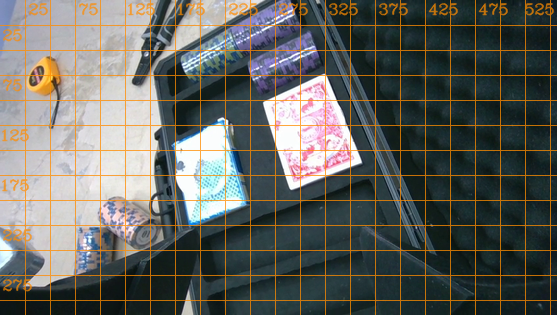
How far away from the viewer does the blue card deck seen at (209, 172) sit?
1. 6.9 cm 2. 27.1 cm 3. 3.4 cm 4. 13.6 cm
2
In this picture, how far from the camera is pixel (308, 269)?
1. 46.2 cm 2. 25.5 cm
2
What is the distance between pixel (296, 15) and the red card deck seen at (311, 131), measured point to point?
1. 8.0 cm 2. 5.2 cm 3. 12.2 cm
3
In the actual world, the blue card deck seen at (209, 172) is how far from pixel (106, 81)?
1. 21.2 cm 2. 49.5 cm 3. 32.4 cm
3
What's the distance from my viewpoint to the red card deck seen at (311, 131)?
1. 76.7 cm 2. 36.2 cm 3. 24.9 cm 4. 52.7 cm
3
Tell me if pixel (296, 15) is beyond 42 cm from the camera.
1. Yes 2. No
2
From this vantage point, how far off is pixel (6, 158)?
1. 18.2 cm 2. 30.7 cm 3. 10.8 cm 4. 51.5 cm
4
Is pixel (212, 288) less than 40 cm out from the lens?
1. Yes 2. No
1
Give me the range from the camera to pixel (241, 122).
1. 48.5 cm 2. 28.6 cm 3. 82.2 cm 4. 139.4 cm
2
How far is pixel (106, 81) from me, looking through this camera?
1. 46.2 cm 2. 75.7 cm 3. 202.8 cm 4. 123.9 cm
1
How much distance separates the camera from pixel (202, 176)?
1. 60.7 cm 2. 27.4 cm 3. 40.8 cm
2
